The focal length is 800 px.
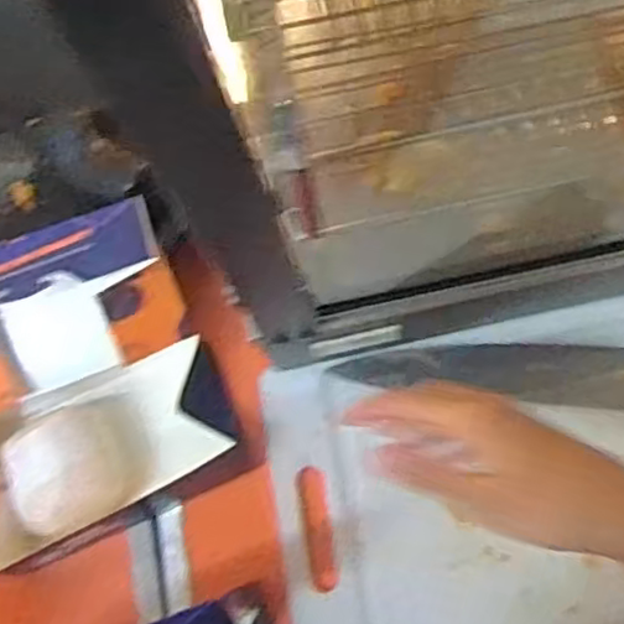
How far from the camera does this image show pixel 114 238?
57.8 centimetres

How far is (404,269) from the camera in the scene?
539 mm

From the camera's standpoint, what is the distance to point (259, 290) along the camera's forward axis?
515 millimetres

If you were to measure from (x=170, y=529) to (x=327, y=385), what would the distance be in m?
0.151

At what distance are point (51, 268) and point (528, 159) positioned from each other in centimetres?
34.0

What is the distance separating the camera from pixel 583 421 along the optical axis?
1.867ft

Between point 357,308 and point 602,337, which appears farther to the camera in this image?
point 602,337

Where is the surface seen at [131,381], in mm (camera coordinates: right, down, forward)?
(-130, 49, 612)

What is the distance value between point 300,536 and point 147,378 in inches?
6.24

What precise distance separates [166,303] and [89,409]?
9.5cm

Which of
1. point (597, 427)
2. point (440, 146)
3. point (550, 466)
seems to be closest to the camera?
point (550, 466)

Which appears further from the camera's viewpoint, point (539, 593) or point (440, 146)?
point (539, 593)

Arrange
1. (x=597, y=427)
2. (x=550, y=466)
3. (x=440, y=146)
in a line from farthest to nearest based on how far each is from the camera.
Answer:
(x=597, y=427) → (x=440, y=146) → (x=550, y=466)

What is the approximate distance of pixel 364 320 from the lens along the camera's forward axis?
54.7cm

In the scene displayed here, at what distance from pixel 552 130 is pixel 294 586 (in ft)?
1.203

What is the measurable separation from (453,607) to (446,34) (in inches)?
16.11

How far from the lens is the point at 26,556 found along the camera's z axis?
1.926 feet

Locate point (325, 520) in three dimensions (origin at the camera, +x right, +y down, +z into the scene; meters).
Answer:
(0.011, 0.149, 0.602)

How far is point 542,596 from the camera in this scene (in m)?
0.570

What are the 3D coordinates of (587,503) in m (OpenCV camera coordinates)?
(0.131, 0.091, 0.382)

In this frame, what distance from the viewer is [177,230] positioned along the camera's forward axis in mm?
578

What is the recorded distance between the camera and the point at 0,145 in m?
0.720

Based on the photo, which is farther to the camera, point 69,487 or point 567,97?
point 69,487
